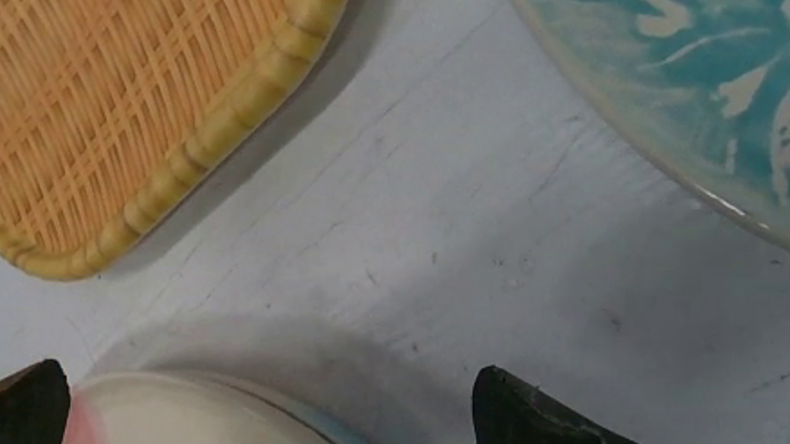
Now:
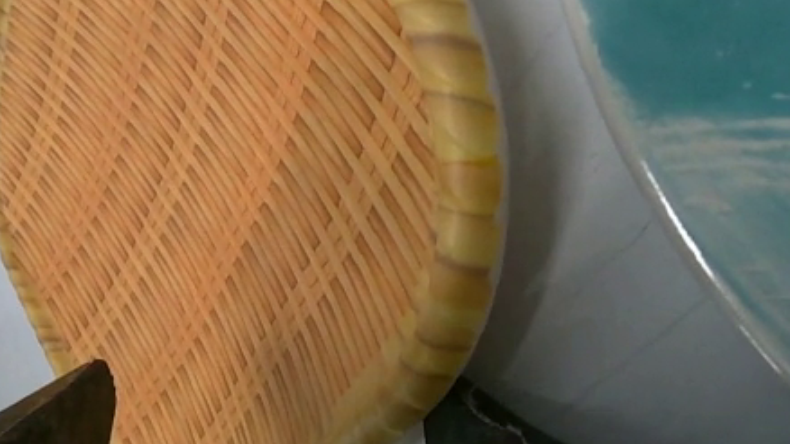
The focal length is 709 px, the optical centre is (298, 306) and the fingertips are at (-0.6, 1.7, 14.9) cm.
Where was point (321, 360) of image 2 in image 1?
[200, 71]
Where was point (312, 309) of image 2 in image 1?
[196, 30]
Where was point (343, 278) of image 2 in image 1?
out of view
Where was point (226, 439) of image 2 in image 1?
[97, 161]
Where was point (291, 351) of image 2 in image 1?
[172, 70]
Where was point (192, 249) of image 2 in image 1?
out of view
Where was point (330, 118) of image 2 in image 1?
out of view
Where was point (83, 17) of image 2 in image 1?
out of view
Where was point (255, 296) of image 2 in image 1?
[141, 28]
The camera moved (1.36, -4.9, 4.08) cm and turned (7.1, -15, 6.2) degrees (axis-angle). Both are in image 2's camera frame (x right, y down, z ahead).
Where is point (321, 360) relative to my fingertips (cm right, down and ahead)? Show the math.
Match in image 1: (200, 71)
Lens distortion: small
Corrected for the turn = (200, 71) rotated by (-7.1, 15, -6.2) degrees = (367, 168)
Shift in y = 168 - 360 = -192 px
Pixels from centre = 168 - 306 = -138 px
Depth = (focal length × move down - pixels from centre × move ahead) / shift = (709 × (-4.9) - (-138) × 4.08) / (-192) = (-3474.1 - (-563.04)) / (-192) = -2911.06 / (-192) = 15.2 cm
Right of the camera = (x - centre x) × depth / focal length = (321 - 298) × 15.2 / 709 = 0.5 cm
Down from the camera = (y - centre y) × depth / focal length = (360 - 306) × 15.2 / 709 = 1.2 cm
Offset = (right, down, depth) - fingertips = (0.5, 1.2, 15.2) - (-0.6, 1.7, 14.9) = (1.1, -0.5, 0.3) cm
Between the fingers? maybe
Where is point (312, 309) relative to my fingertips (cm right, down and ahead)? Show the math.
Match in image 1: (196, 30)
Lens distortion: small
Corrected for the turn = (196, 30) rotated by (-7.1, 15, -6.2) degrees = (360, 131)
Shift in y = 131 - 309 = -178 px
Pixels from centre = 131 - 306 = -175 px
Depth = (focal length × move down - pixels from centre × move ahead) / shift = (709 × (-4.9) - (-175) × 4.08) / (-178) = (-3474.1 - (-714)) / (-178) = -2760.1 / (-178) = 15.5 cm
Right of the camera = (x - centre x) × depth / focal length = (312 - 298) × 15.5 / 709 = 0.3 cm
Down from the camera = (y - centre y) × depth / focal length = (309 - 306) × 15.5 / 709 = 0.1 cm
Offset = (right, down, depth) - fingertips = (0.3, 0.1, 15.5) - (-0.6, 1.7, 14.9) = (0.9, -1.6, 0.6) cm
Between the fingers? no
